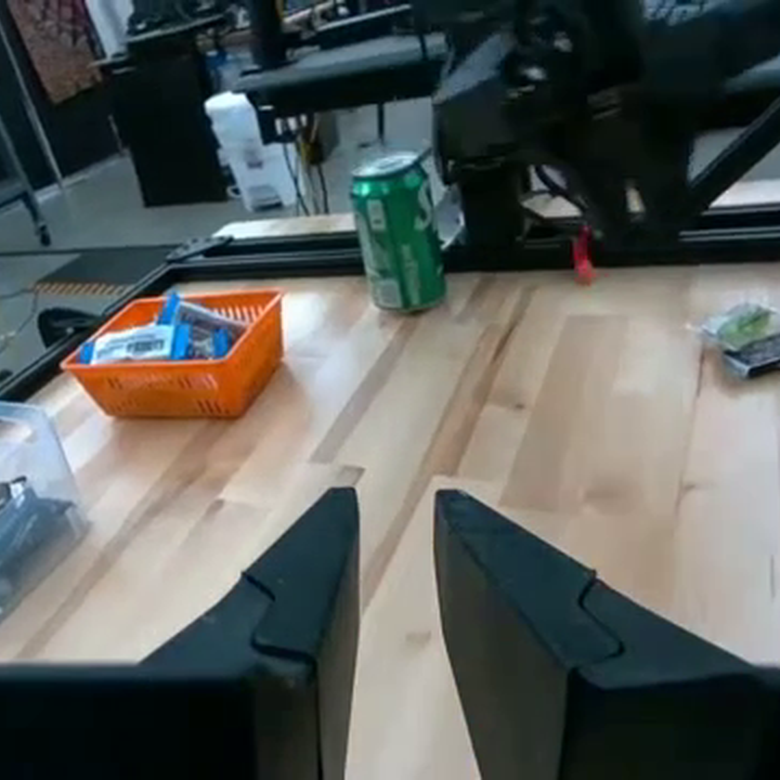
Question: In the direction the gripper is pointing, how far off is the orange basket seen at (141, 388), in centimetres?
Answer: Roughly 40.0 cm

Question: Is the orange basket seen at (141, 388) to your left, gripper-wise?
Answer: Yes

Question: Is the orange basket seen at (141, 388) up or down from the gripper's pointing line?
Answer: Down

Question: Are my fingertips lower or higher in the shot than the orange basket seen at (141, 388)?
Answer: Lower

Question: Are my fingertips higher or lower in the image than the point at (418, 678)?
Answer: Higher

